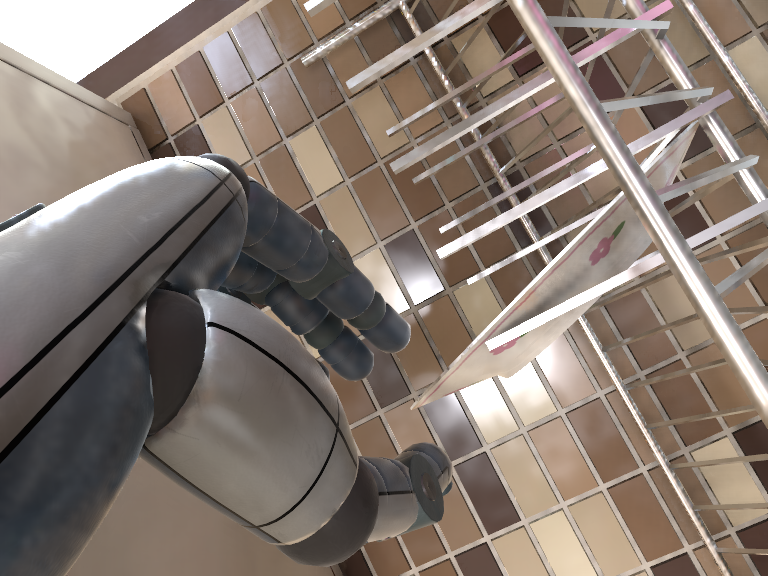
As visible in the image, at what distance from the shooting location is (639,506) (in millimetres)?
358

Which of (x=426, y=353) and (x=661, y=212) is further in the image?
(x=426, y=353)

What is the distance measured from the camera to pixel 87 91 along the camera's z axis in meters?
0.41

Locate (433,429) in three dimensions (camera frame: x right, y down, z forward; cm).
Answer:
(3.5, 10.1, 39.2)

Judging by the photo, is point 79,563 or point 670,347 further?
point 670,347

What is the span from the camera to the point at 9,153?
11.69 inches

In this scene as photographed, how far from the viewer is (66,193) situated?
1.066 feet

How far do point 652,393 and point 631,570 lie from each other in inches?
4.56

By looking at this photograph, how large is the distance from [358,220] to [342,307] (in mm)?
251

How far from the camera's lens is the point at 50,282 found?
6.8cm

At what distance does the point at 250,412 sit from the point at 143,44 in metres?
0.58

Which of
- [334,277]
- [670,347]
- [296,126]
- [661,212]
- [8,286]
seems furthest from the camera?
[296,126]

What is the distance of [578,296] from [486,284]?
217mm

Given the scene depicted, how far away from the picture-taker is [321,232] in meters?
0.16

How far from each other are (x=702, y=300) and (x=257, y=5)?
0.43 m

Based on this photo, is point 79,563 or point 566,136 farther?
point 566,136

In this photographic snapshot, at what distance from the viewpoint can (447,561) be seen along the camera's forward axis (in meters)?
0.38

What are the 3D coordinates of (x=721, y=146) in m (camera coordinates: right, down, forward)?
(0.111, -0.047, 0.182)

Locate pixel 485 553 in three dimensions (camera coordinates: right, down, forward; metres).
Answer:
(0.070, 0.182, 0.378)

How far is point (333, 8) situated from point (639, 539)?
0.44 m

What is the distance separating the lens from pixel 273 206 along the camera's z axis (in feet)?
0.45

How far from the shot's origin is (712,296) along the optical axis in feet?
0.40

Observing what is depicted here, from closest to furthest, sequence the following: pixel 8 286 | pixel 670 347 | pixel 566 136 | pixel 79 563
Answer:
1. pixel 8 286
2. pixel 79 563
3. pixel 670 347
4. pixel 566 136
